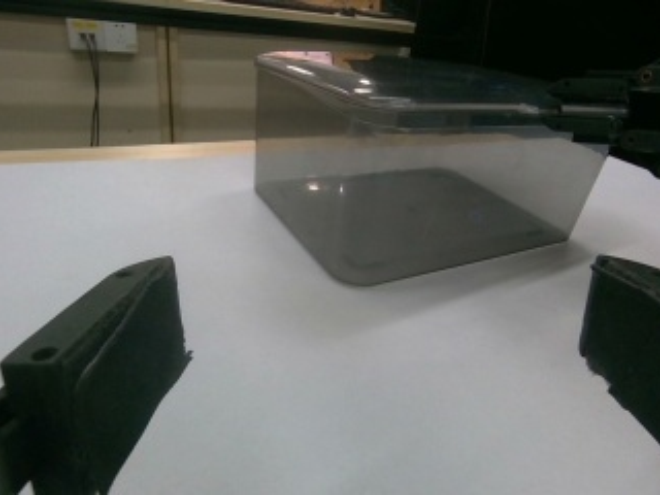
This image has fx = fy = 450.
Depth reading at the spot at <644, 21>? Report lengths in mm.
1133

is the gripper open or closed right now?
it's open, with its two fingers spread wide apart.

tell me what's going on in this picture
a see-through plastic container sits on a white tabletop in front of a pair of black gripper fingers, with another dark mechanical part reaching its right side.

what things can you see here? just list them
clear plastic box, white table, black gripper fingers, wall socket, cables

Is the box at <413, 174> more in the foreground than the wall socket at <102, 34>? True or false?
true

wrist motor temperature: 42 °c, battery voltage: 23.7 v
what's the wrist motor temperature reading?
42 °c

